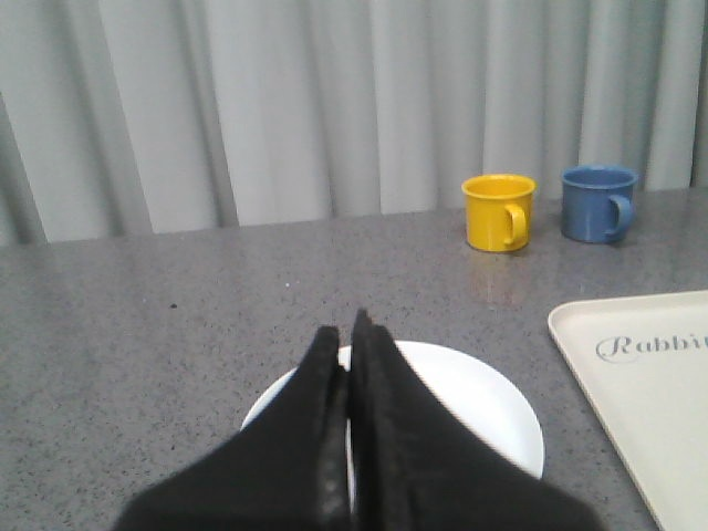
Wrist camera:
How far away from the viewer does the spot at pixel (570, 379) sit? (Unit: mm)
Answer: approximately 392 mm
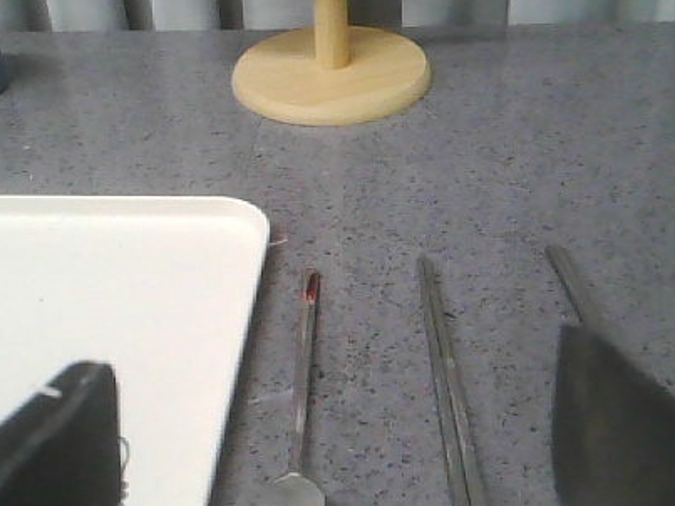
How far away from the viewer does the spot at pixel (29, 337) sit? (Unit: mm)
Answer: approximately 399 mm
